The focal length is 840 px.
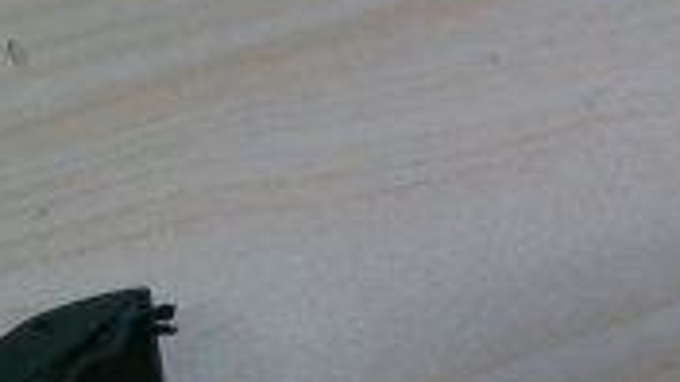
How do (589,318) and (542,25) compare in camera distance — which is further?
(542,25)

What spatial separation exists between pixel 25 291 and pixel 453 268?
54mm

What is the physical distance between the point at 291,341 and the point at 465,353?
2.1cm

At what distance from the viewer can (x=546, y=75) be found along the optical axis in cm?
11.9

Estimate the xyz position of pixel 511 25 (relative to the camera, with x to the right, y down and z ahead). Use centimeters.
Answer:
(2.6, -2.5, 12.5)

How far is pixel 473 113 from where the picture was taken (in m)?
0.118

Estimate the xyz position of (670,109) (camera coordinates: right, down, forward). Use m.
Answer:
(0.045, -0.012, 0.111)

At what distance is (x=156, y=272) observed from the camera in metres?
0.113

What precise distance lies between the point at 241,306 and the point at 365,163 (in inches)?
1.01

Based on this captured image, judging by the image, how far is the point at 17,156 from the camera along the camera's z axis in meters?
0.125

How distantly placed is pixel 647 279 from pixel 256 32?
68mm

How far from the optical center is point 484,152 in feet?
0.371

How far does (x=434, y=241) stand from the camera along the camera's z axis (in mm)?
109

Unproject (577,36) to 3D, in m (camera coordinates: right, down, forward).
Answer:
(0.035, -0.023, 0.122)

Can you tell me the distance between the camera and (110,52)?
0.439ft

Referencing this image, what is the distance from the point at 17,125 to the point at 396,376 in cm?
6.5

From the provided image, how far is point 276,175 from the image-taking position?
11.8 centimetres

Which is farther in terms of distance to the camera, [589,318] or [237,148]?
[237,148]

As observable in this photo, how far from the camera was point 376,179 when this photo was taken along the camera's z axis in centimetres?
11.5
